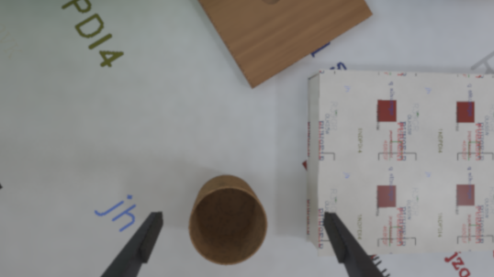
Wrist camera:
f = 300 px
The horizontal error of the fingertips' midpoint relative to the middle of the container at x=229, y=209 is 0.5 inches.
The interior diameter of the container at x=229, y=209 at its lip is 1.7 inches.
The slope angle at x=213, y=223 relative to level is 0 degrees.
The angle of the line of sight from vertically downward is 6 degrees.
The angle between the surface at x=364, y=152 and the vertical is 90 degrees.
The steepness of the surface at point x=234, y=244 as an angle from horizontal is 89 degrees.
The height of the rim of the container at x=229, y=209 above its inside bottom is 1.8 inches.
